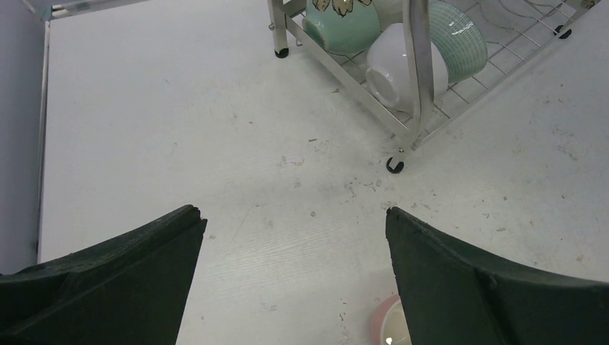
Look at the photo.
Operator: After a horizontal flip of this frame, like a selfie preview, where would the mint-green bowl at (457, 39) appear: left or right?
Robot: Left.
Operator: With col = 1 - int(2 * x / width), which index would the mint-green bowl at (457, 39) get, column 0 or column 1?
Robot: Column 0.
